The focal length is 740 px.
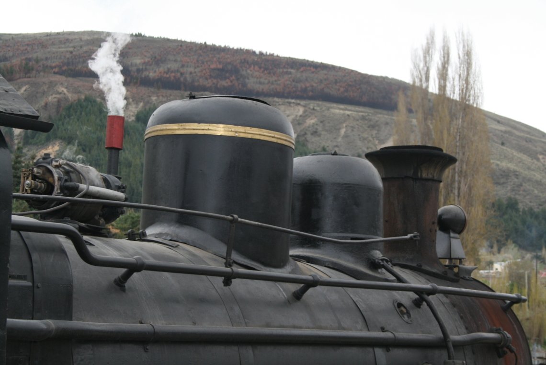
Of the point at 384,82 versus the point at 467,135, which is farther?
the point at 384,82

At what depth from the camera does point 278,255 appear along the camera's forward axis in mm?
4918

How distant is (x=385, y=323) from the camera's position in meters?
5.02

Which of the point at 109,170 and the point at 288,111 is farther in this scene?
the point at 288,111

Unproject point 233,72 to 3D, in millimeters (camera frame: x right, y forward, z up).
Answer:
(-3438, 64562, 9584)

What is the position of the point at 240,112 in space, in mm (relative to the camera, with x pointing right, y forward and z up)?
(-215, 4852, 457)

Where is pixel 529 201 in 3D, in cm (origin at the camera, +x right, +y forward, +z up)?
(2279, 6594, -170)

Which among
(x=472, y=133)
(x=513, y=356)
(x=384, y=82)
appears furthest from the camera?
(x=384, y=82)

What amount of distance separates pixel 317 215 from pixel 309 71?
65300 millimetres

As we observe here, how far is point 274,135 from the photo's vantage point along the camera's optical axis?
195 inches

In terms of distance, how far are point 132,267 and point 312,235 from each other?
1.73 metres

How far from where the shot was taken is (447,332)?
5289 millimetres

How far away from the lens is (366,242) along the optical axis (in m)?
5.40

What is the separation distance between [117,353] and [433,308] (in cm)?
278

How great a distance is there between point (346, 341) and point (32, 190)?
2014mm

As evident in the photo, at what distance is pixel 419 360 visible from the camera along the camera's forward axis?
16.8 feet

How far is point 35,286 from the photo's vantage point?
307cm

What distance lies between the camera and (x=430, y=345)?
5215 mm

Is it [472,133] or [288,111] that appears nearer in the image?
[472,133]

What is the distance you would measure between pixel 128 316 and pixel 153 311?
0.17 m

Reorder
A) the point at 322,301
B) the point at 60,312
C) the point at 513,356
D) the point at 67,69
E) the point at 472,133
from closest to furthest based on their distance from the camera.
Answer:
the point at 60,312 → the point at 322,301 → the point at 513,356 → the point at 472,133 → the point at 67,69

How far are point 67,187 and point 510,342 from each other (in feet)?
13.1

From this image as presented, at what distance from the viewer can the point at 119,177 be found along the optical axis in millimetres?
4785
